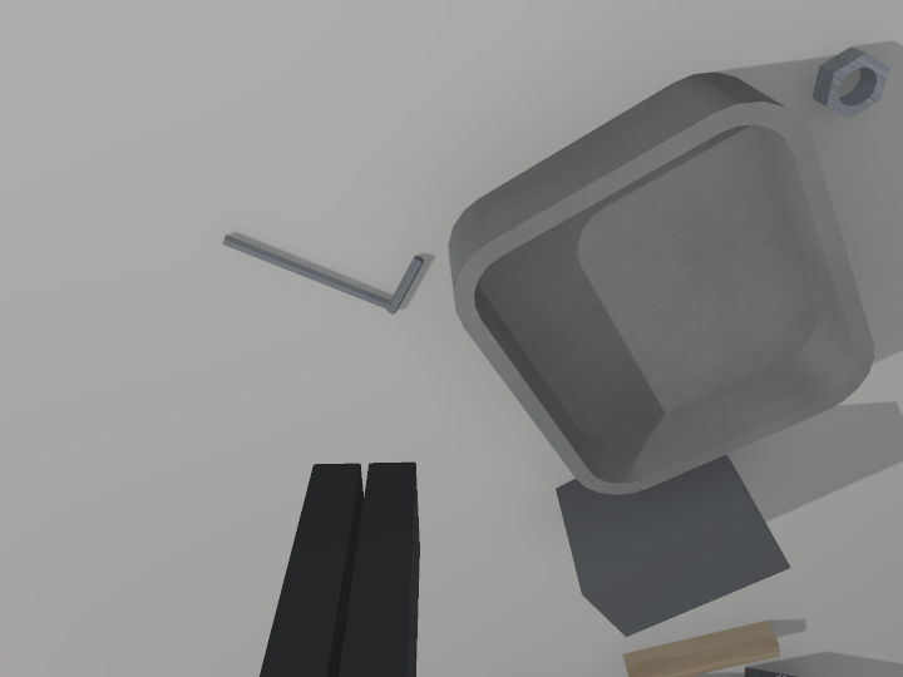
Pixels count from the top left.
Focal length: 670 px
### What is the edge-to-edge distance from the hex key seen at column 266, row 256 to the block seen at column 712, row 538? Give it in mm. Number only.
115

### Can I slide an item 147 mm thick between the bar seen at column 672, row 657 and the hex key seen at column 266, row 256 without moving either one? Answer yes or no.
yes

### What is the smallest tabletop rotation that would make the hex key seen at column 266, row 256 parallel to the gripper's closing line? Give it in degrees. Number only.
28

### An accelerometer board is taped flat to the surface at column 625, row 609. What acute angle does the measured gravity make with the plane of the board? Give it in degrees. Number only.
90

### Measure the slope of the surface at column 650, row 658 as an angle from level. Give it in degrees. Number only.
90

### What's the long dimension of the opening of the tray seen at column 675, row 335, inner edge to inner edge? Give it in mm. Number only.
110

